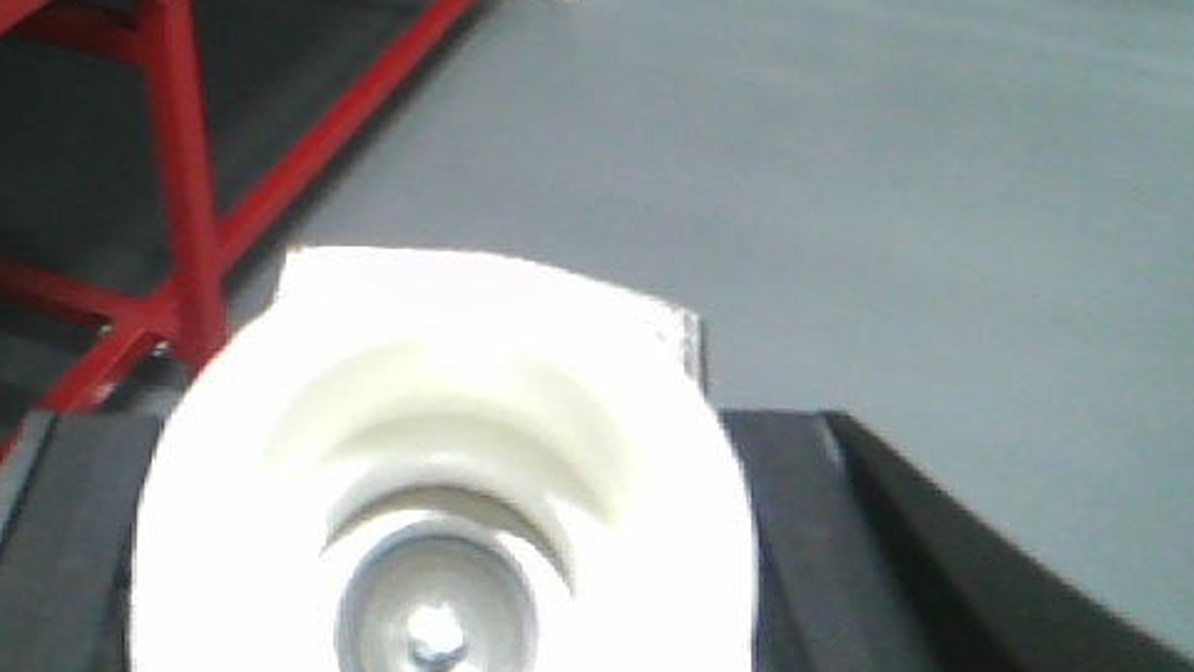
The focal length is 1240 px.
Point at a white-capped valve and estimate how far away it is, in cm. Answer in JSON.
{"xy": [441, 553], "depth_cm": 11.5}
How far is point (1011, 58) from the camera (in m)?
2.38
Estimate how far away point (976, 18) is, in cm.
252.6
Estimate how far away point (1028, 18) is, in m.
2.51
